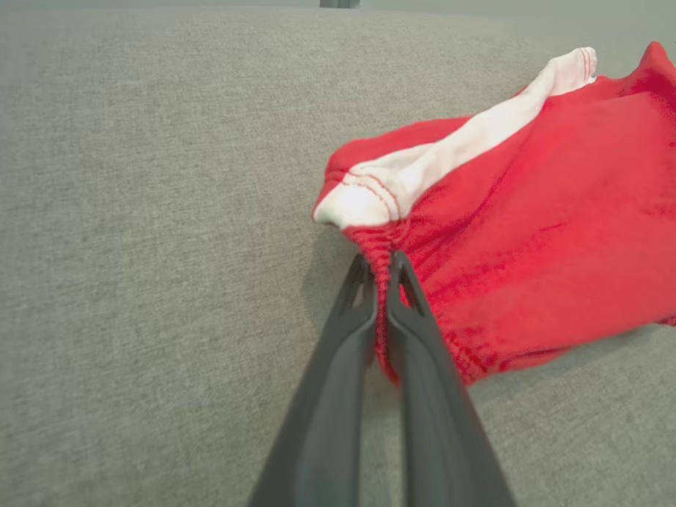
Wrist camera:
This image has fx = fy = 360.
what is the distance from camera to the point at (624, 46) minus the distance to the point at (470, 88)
4.7 inches
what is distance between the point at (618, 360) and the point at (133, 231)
8.1 inches
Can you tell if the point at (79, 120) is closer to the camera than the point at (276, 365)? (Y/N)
N
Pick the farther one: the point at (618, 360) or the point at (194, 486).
the point at (618, 360)
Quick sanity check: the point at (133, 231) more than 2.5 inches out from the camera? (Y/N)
Y
